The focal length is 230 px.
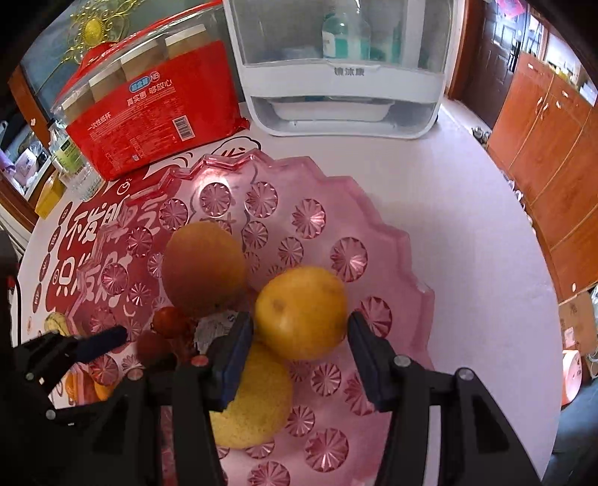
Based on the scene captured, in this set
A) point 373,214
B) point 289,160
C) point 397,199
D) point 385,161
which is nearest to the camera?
point 373,214

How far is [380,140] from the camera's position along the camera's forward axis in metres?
0.268

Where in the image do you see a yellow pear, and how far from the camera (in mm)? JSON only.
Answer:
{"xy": [258, 408], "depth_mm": 95}

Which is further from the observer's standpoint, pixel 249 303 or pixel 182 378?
pixel 249 303

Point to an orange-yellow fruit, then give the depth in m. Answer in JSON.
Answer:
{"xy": [303, 310], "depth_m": 0.106}

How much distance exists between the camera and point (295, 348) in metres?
0.104

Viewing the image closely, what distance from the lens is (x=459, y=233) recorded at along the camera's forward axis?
198 millimetres

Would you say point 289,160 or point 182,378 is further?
point 289,160

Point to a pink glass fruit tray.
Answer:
[389,243]

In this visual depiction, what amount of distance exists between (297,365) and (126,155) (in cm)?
38.3

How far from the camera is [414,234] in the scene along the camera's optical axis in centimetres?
20.2

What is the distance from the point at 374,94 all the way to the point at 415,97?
0.052 meters

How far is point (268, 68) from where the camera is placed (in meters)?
0.177

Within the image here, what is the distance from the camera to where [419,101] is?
0.194 metres

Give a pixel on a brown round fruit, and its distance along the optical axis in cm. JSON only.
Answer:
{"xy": [204, 269], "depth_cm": 13.8}

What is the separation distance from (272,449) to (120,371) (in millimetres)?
137

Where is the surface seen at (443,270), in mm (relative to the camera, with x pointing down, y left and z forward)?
(12, -134, 183)

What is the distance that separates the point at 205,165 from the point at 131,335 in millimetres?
165

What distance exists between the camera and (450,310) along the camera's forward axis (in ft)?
0.545

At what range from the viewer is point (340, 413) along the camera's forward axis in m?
0.110

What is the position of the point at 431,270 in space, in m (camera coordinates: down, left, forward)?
(0.012, -0.121, 0.185)

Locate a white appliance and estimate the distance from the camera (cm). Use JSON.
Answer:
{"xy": [344, 75], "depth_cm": 17.8}
